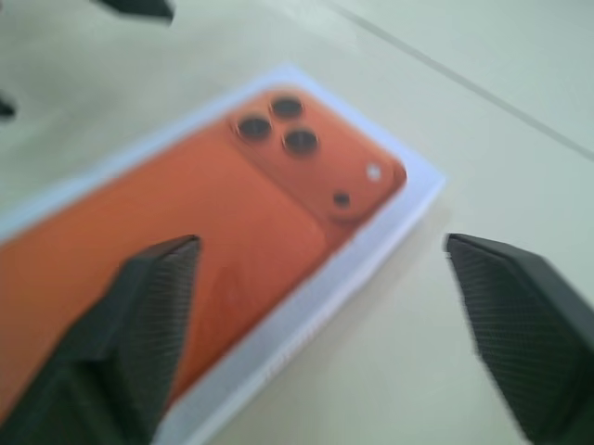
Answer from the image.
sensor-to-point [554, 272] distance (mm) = 71
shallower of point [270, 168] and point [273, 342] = point [273, 342]
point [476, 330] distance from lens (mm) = 85
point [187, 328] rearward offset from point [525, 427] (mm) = 20
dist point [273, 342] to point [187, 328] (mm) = 34
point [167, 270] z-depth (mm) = 77
